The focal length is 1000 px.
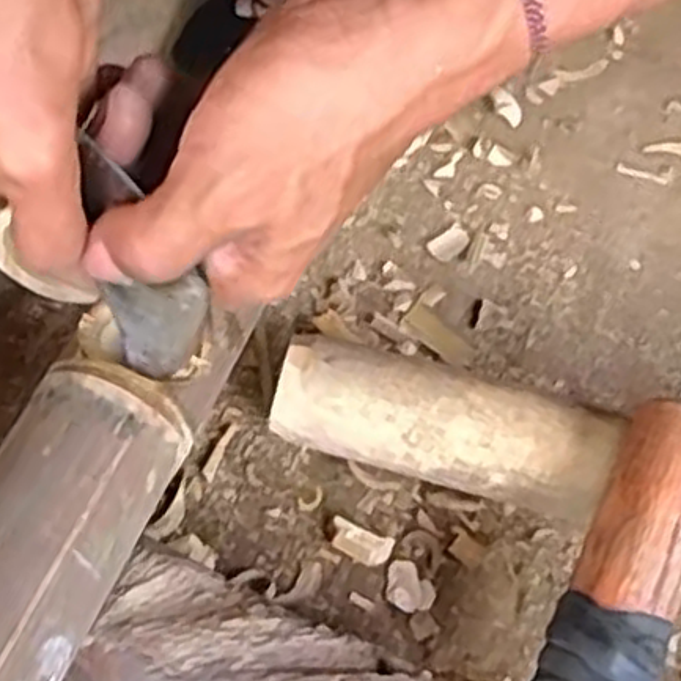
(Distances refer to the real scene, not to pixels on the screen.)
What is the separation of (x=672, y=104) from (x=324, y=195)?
34.9 cm

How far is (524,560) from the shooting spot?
0.425 meters

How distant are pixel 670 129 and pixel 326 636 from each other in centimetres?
34.2

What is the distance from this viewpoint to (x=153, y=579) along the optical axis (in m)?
0.345

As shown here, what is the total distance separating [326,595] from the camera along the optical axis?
403 mm

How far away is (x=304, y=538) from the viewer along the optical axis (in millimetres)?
415

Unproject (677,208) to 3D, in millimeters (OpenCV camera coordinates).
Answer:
(162, -62, 534)

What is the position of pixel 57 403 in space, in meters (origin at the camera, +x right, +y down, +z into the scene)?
(-0.095, 0.021, 0.326)

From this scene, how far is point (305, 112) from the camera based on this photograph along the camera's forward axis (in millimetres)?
262

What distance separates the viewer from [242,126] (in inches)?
10.18

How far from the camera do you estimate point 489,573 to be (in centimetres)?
41.9

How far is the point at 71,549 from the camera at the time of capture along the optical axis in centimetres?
29.6

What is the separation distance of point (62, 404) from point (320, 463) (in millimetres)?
141

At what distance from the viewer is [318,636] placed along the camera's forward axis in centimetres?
35.0

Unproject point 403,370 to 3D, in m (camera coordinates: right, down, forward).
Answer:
(0.024, 0.013, 0.410)

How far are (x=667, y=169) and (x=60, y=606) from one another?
39.1 centimetres
